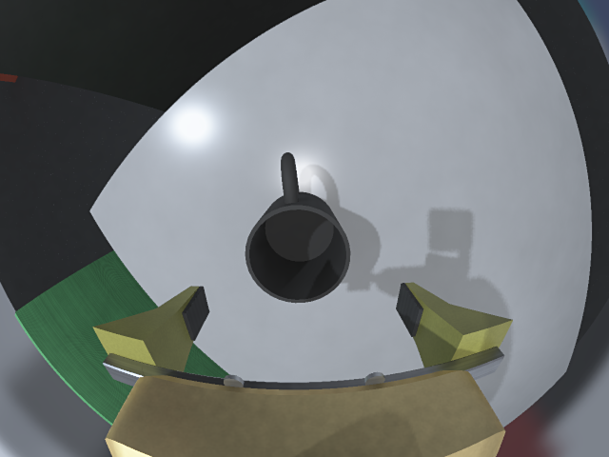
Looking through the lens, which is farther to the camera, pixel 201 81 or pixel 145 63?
pixel 145 63

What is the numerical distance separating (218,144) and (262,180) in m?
0.059

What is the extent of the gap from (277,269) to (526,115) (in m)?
0.384

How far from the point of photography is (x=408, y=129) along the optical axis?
0.213m

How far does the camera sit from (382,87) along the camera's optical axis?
0.662ft

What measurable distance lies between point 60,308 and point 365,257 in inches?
22.96

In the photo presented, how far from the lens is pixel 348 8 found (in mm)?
176

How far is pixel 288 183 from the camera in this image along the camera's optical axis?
0.160m

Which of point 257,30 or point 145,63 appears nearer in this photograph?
point 145,63

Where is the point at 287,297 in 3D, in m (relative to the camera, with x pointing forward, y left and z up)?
(0.175, 0.013, -0.052)

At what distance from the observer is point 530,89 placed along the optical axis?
0.187m

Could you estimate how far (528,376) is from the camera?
35.5 centimetres

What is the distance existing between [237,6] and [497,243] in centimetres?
77.2

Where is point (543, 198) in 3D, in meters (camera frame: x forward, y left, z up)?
(0.229, -0.365, 0.046)

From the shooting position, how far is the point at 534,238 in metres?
0.246

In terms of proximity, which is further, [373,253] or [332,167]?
[373,253]

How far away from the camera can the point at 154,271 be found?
0.254 metres
